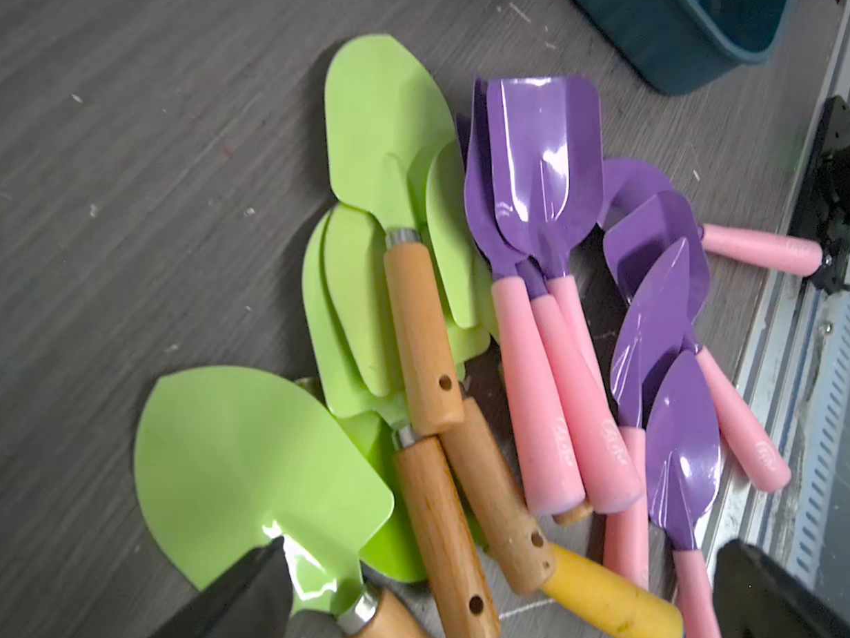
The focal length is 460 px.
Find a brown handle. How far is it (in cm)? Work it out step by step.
Position in the image: (461, 591)
Edge pixels: (421, 555), (471, 540)
Apparent size = √((471 - 421)² + (555 - 540)²) = 52 px
Physical size ≈ 2.0 cm
Depth = focal length · physical size / apparent size = 460 · 2.0 / 52 = 17.7 cm
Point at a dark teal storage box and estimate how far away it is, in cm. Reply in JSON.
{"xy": [686, 32], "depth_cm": 28.9}
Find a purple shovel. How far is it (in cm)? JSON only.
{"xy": [682, 427], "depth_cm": 28.8}
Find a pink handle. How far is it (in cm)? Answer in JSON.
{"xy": [552, 485], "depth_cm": 19.0}
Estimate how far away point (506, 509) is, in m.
0.192
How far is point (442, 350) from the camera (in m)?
0.194
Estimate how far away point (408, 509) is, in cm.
19.1
